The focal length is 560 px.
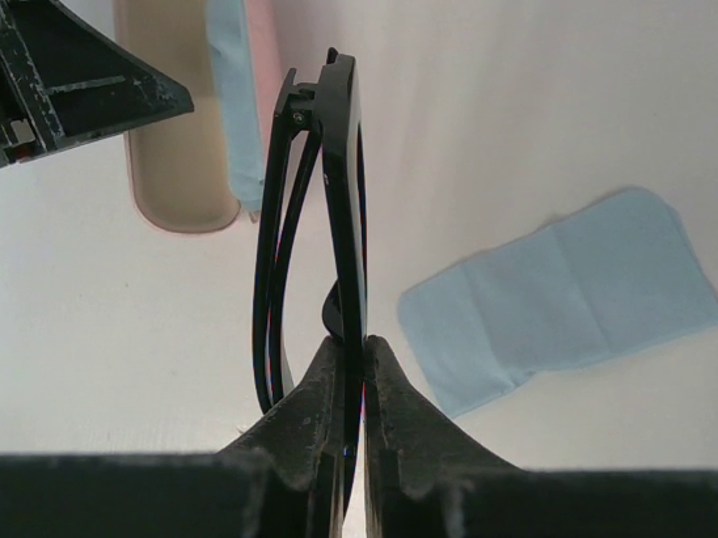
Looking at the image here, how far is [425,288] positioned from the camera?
0.941 ft

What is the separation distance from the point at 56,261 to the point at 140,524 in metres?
0.39

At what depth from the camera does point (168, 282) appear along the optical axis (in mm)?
341

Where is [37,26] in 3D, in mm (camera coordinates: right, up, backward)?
(-139, 105, -244)

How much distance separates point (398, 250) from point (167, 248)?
0.15m

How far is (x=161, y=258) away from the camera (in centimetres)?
34.4

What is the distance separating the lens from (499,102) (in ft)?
0.92

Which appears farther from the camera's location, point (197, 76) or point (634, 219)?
point (197, 76)

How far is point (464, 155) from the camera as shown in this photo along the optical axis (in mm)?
286

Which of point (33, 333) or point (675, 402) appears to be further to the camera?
point (33, 333)

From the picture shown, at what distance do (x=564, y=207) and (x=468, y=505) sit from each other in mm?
257

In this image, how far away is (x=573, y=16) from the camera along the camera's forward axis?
27.3cm

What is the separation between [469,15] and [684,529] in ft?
0.98

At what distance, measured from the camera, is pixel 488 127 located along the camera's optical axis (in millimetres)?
282

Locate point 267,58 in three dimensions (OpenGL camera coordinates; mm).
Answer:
(-50, 117, -315)

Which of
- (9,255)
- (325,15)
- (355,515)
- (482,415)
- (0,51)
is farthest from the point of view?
(9,255)

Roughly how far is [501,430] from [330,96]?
21.4 cm

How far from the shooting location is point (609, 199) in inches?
10.24

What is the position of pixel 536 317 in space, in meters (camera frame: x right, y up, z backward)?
(0.084, -0.023, -0.265)

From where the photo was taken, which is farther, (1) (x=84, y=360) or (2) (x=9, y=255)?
(2) (x=9, y=255)

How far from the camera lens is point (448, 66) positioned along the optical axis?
0.958 feet

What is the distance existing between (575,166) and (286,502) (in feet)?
0.86

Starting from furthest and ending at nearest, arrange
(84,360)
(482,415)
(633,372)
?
(84,360) > (482,415) > (633,372)
